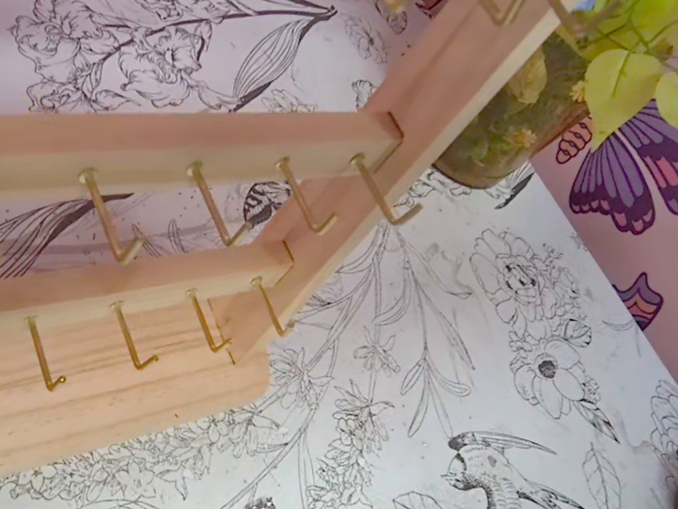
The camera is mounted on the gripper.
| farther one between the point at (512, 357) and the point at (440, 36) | The point at (512, 357) |
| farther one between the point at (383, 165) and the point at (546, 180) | The point at (546, 180) |
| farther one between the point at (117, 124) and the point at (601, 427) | The point at (601, 427) |
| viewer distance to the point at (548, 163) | 77.5 cm |
